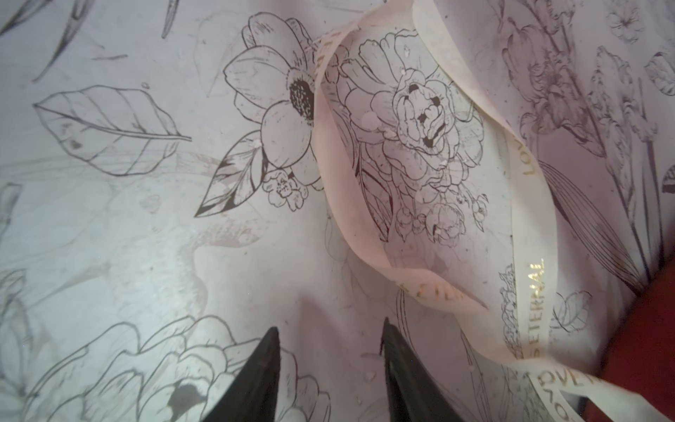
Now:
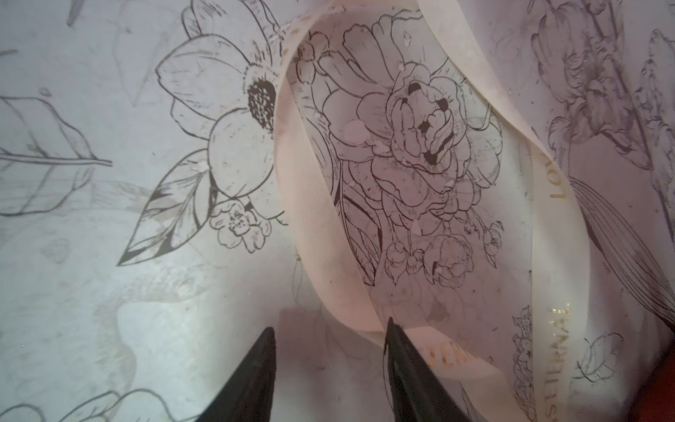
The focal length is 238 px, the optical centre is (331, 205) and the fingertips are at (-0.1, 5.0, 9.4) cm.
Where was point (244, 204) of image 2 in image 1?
[288, 173]
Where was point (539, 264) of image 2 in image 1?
[518, 230]
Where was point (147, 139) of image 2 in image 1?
[216, 121]
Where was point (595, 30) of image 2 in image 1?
[552, 46]
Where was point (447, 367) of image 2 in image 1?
[448, 301]
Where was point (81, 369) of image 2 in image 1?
[167, 297]
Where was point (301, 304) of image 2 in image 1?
[332, 254]
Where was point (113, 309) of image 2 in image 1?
[191, 251]
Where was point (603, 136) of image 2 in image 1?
[564, 129]
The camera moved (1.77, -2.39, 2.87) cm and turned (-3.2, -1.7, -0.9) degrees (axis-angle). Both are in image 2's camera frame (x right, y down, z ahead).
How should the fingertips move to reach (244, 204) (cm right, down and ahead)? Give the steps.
In image 1: (288, 173)
Lens distortion: small
Corrected for the turn = (288, 173) rotated by (3.2, 1.7, 0.9) degrees = (296, 159)
Parallax in x = 296 − 244 = 52 px
Pixels from centre = 296 − 331 = -35 px
Depth = (focal length × move right − pixels from centre × move ahead) ÷ parallax = (238 × 1.77 − (-35) × 2.87) ÷ 52 = (421.26 − (-100.45)) ÷ 52 = 521.71 ÷ 52 = 10.0 cm
Right of the camera = (x − centre x) × depth ÷ focal length = (244 − 331) × 10.0 ÷ 238 = -3.7 cm
Down from the camera = (y − centre y) × depth ÷ focal length = (204 − 205) × 10.0 ÷ 238 = 0.0 cm
From the fingertips = (right, down, depth) − fingertips = (-3.7, 0.0, 10.0) − (-0.1, 5.0, 9.4) = (-3.6, -5.0, 0.6) cm
Would the fingertips close on that exact spot? no
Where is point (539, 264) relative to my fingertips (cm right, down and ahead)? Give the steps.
In image 1: (518, 230)
Lens distortion: small
Corrected for the turn = (518, 230) rotated by (3.2, 1.7, 0.9) degrees = (528, 220)
Parallax in y = 220 − 264 = -44 px
Pixels from centre = 220 − 205 = 15 px
Depth = (focal length × move down − pixels from centre × move ahead) ÷ parallax = (238 × (-2.39) − 15 × 2.87) ÷ (-44) = (-568.82 − 43.05) ÷ (-44) = -611.87 ÷ (-44) = 13.9 cm
Right of the camera ≈ 12.2 cm
Down from the camera ≈ 3.2 cm
From the fingertips = (right, down, depth) − fingertips = (12.2, 3.2, 13.9) − (-0.1, 5.0, 9.4) = (12.3, -1.8, 4.5) cm
Would the fingertips close on that exact spot? no
